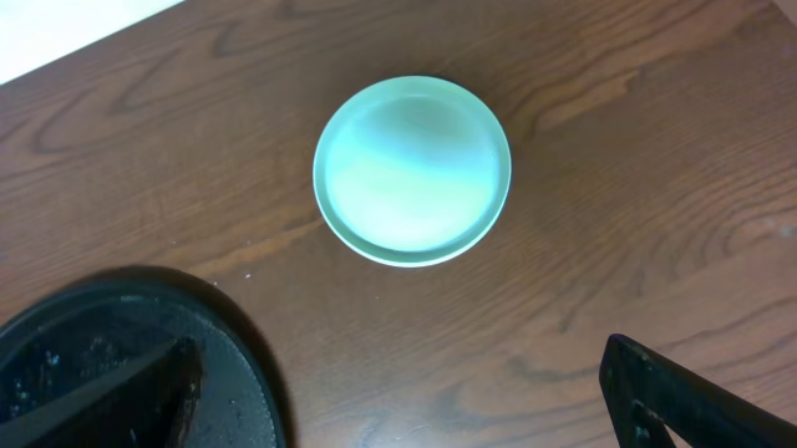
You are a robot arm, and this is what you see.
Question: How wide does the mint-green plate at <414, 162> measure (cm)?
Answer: 18.8

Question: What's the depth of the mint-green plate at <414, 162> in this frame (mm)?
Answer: 400

